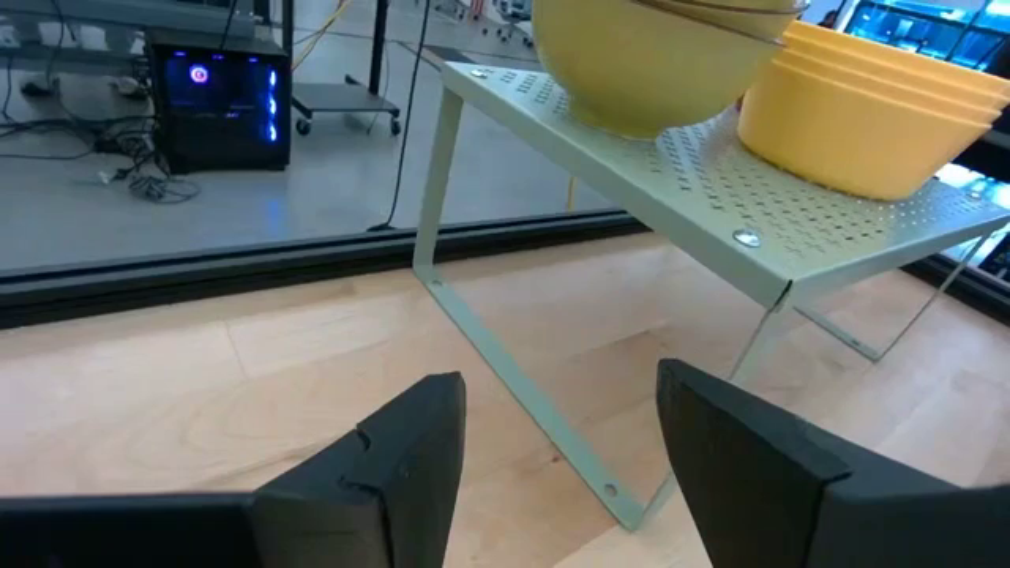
Input: What does the yellow bowl located at (860,142) measure across?
Output: about 0.05 metres
